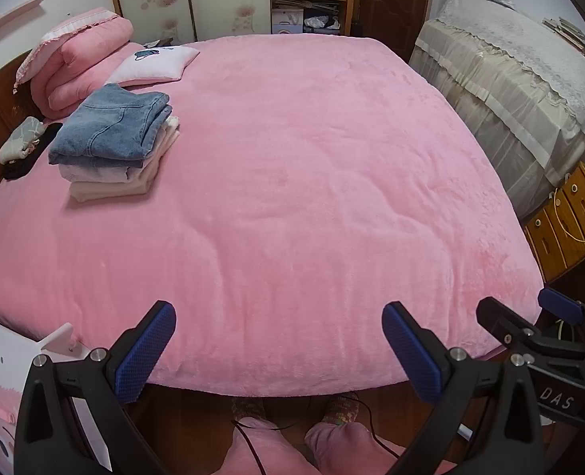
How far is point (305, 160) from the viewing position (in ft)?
2.060

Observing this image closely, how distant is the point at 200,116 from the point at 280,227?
51.8 cm

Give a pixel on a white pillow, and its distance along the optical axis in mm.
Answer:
(155, 65), 857 mm

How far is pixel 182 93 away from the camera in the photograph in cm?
82.1

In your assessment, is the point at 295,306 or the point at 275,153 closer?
the point at 295,306

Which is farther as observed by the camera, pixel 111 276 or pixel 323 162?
pixel 323 162

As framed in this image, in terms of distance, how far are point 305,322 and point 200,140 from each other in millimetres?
580

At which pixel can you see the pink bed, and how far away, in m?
(307, 199), 0.568 m

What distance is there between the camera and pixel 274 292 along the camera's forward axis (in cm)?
46.2

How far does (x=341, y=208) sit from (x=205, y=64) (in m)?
1.095

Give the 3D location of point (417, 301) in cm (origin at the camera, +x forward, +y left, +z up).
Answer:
(46.4, -26.6, -13.7)

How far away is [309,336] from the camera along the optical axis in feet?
1.416

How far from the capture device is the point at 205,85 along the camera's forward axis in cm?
85.0

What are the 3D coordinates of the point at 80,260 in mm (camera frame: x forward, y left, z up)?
(440, 521, -60)

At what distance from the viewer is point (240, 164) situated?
24.23 inches

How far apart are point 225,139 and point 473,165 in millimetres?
824

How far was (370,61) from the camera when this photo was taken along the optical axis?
1.047m

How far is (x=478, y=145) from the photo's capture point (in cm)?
72.1
